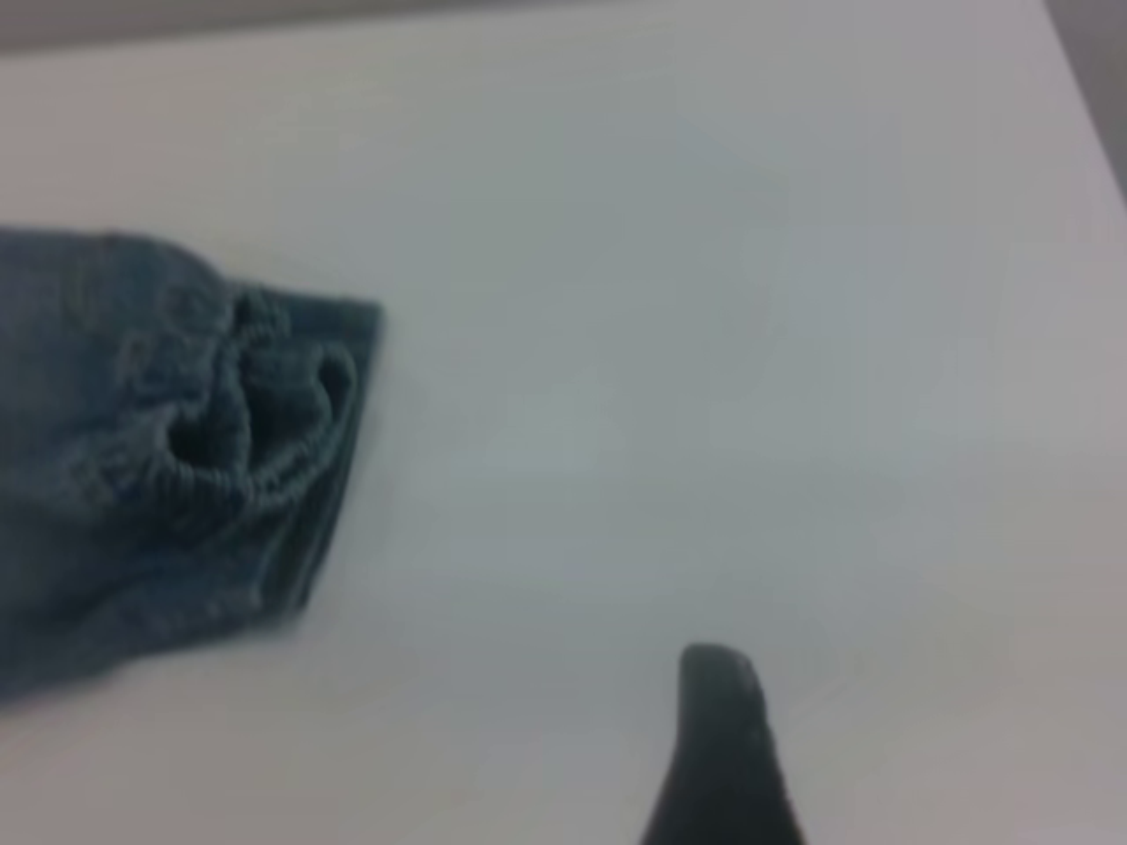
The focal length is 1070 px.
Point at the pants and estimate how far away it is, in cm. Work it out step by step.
Pixel: (104, 564)
Opposite edges: (190, 254), (190, 645)
Size in pixels = 645 − 254 = 391 px
Real size ≈ 18.2 cm
Distance from the camera = focal length × real size / size in pixels = 1070 × 18.2 / 391 = 49.8 cm
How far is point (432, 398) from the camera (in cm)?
53.4
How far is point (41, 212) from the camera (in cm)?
64.7
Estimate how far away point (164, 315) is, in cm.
48.3
